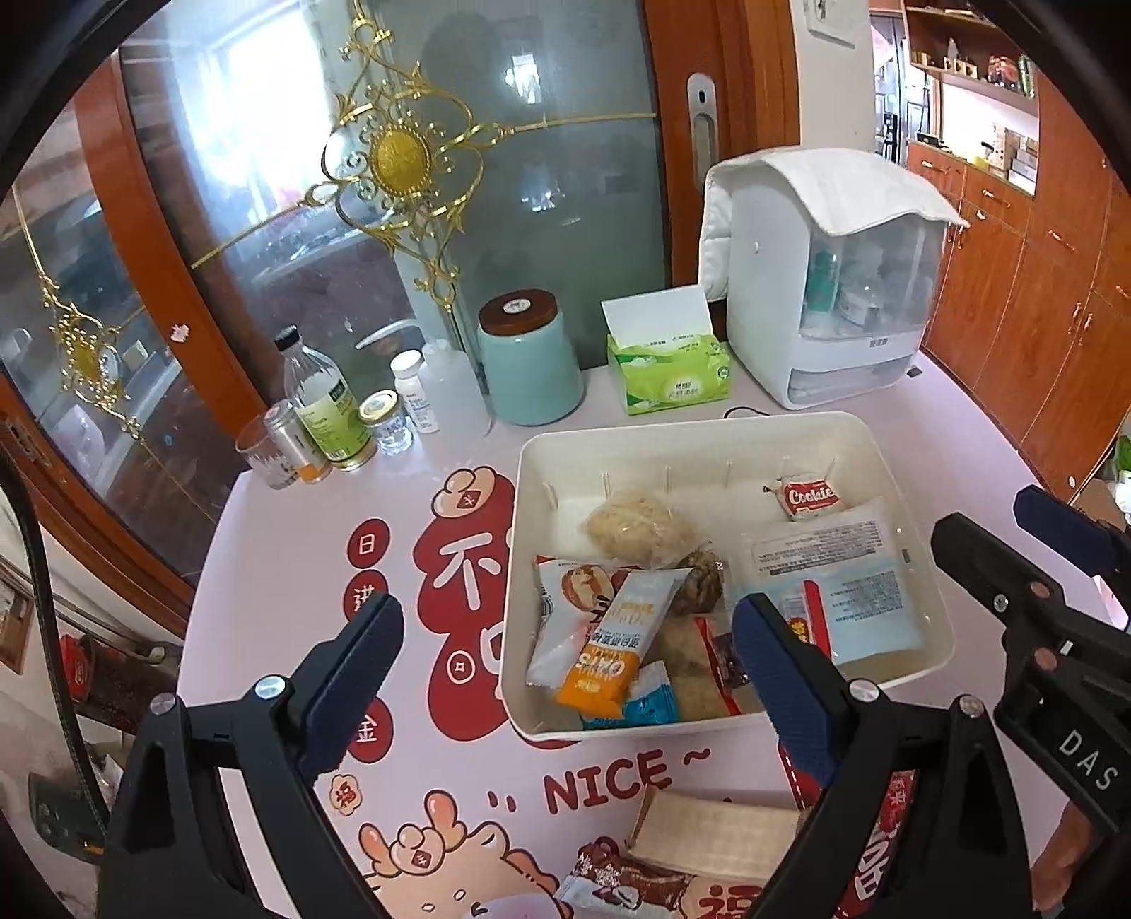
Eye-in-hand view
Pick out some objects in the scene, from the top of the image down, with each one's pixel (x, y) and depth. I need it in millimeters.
white cloth: [845, 191]; 258 mm
green tissue box: [664, 351]; 449 mm
teal canister: [533, 375]; 444 mm
green labeled glass bottle: [321, 398]; 424 mm
small glass jar: [382, 413]; 467 mm
white plastic bin: [716, 473]; 385 mm
orange white snack packet: [598, 684]; 244 mm
clear blue plastic packet: [651, 700]; 249 mm

